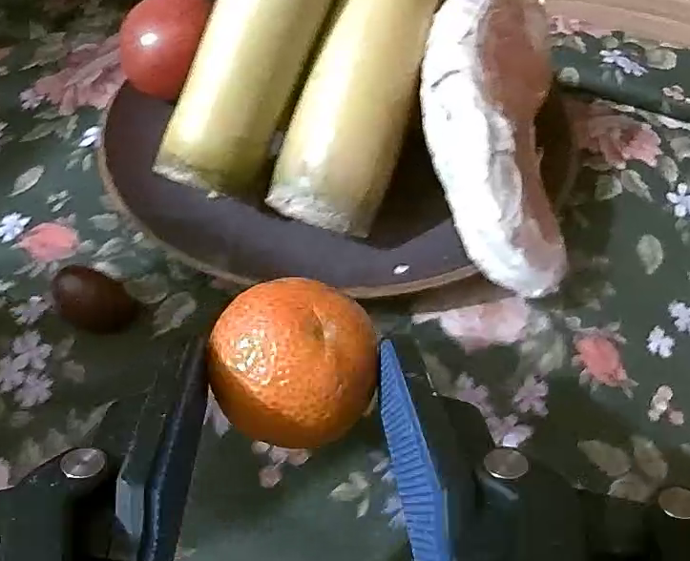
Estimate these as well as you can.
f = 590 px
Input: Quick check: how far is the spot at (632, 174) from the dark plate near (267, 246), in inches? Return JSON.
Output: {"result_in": 6.4}
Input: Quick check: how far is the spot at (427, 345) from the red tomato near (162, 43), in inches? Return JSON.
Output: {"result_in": 6.0}
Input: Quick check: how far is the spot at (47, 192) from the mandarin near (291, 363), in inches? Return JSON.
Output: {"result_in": 6.6}
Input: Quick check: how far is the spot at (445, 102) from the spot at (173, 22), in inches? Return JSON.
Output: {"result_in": 4.7}
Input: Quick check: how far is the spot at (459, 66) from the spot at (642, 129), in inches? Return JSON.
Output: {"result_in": 5.9}
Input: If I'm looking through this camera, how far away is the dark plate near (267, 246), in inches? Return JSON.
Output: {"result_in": 7.7}
